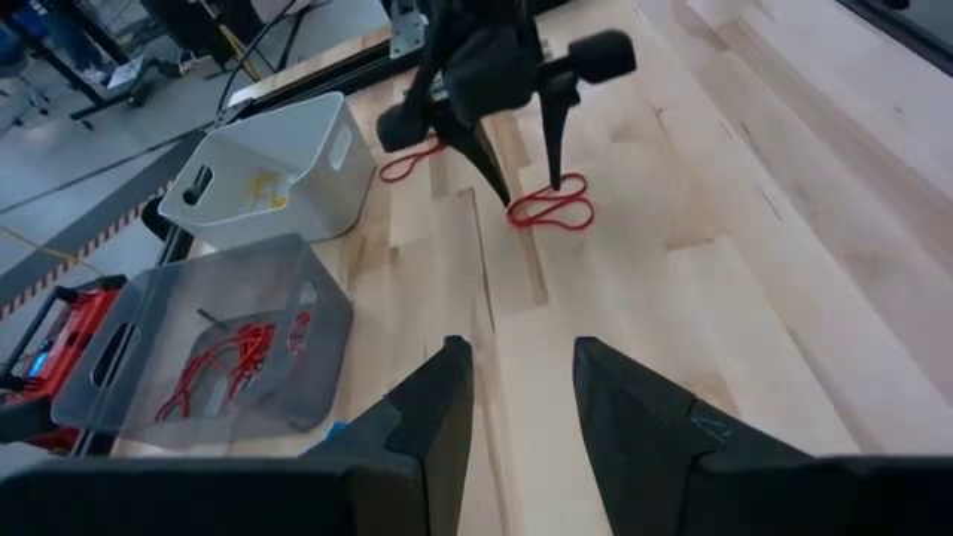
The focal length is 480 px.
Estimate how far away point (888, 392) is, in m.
0.246
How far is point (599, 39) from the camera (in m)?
0.315
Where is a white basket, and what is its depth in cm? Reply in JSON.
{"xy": [289, 161], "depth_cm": 57.7}
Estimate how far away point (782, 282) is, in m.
0.299
